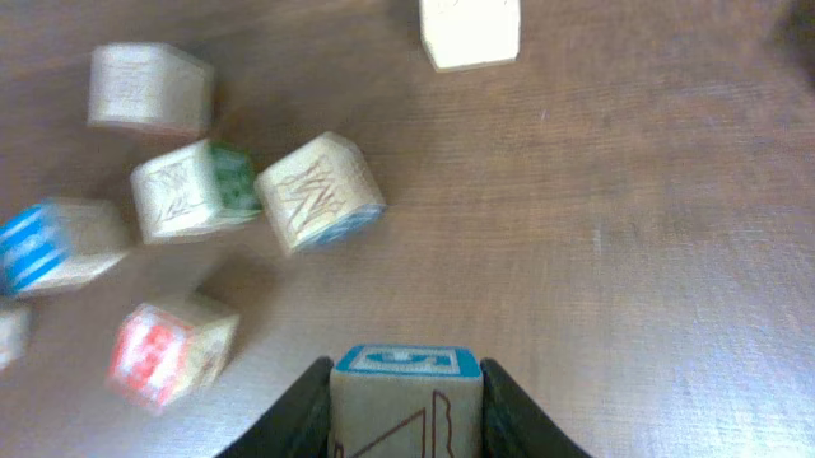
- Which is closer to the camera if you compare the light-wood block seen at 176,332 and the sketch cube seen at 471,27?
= sketch cube
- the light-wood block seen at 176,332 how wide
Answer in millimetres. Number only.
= 45
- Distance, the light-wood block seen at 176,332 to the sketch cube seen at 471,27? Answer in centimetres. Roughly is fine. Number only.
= 16
